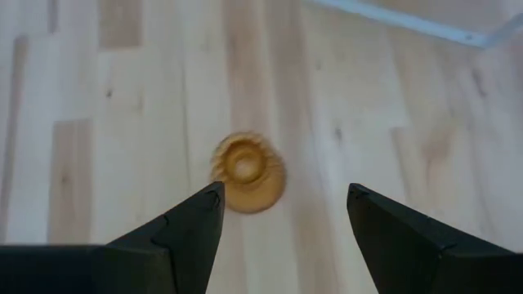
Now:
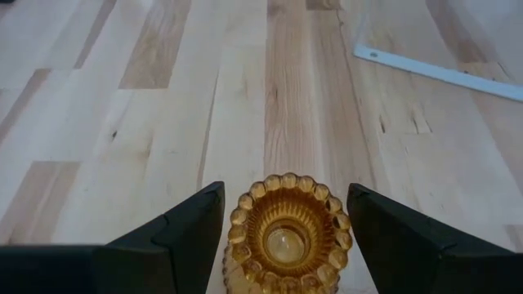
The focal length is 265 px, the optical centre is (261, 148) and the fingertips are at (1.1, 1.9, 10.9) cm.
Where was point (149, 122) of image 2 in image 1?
[135, 81]
